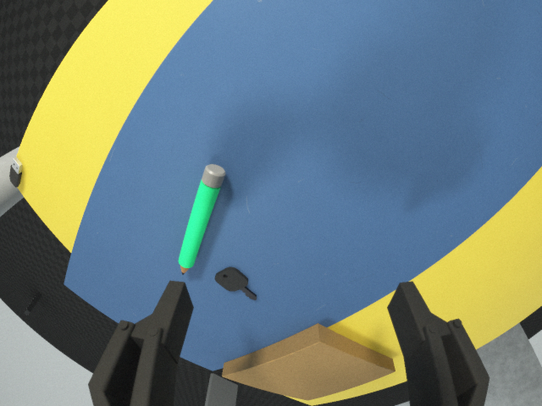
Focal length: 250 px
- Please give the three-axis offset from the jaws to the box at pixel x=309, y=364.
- 0.03 m to the right, then 0.18 m down, then 0.04 m forward
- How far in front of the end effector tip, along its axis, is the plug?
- 0.06 m
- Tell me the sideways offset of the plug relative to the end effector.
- 0.25 m to the left
